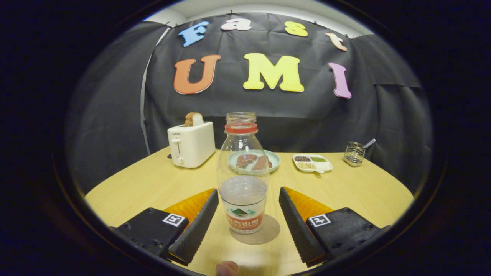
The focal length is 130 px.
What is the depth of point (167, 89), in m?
0.602
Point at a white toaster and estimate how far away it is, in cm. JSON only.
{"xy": [191, 139], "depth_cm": 38.8}
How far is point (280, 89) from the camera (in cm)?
60.6
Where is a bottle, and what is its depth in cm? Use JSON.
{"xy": [243, 168], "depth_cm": 11.7}
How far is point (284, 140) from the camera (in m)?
0.670
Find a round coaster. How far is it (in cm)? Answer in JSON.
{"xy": [268, 231], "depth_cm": 18.1}
